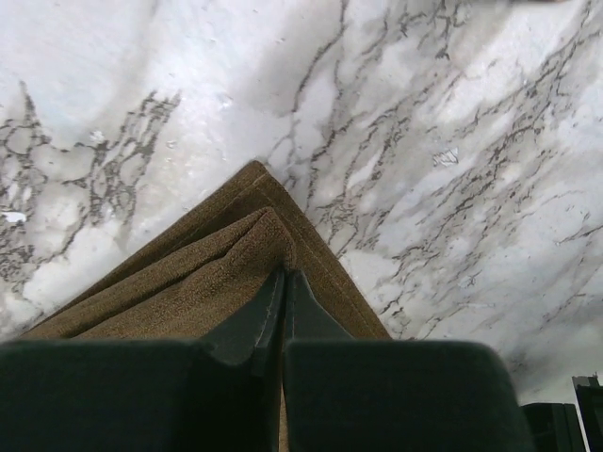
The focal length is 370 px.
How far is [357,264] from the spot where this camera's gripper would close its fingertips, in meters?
0.047

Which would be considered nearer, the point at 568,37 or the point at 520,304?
the point at 568,37

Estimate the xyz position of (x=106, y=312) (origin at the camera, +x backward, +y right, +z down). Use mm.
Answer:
(-169, -91, 38)

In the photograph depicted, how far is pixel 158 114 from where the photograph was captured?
0.148 meters

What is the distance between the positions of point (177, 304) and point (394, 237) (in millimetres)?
104

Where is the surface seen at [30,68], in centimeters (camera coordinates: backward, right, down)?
(-13.8, -10.4, -6.1)

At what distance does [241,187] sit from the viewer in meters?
0.161

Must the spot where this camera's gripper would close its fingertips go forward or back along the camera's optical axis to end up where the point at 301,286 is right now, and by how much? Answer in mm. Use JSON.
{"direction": "back", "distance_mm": 28}

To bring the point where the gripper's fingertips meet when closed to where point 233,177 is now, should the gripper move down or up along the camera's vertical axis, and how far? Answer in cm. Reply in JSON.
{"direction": "up", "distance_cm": 4.2}

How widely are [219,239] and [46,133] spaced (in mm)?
82

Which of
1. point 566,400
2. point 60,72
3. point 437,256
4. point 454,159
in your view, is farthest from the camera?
point 566,400

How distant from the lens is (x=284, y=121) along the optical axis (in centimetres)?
15.2

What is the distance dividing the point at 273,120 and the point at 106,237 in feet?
0.308

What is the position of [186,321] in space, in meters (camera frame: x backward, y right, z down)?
(-0.163, -0.052, 0.040)

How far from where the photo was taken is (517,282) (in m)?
0.194

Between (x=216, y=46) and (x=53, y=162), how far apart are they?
3.31 inches

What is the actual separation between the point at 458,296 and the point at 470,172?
0.068 meters

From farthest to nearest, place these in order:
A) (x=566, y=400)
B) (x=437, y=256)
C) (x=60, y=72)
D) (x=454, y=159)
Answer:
(x=566, y=400) > (x=437, y=256) > (x=454, y=159) > (x=60, y=72)

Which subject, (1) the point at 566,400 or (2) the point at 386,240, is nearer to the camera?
(2) the point at 386,240

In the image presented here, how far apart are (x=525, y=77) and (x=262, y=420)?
0.535ft

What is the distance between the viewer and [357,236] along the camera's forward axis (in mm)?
177

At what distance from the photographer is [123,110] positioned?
147 mm

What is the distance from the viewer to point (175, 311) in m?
0.162

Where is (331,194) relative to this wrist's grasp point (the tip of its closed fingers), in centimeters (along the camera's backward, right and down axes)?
(-1.8, 1.9, -3.5)

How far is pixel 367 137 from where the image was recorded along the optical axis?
15.7cm

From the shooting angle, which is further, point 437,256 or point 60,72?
point 437,256

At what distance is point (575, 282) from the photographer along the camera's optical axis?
7.74 inches
